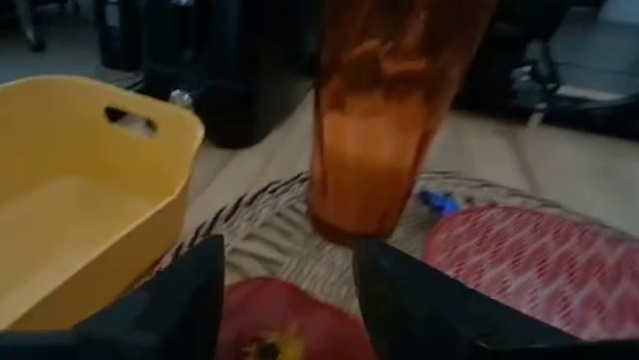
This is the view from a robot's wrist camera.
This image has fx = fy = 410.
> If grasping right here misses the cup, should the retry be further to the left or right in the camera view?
Right.
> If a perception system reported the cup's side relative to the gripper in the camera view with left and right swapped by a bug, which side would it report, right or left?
Left.
